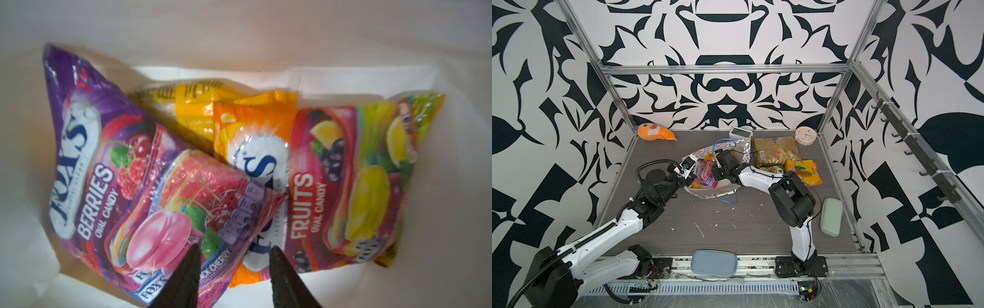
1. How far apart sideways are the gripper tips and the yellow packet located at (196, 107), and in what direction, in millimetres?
left by 24
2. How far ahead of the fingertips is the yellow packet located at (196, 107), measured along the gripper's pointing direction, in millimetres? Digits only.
54
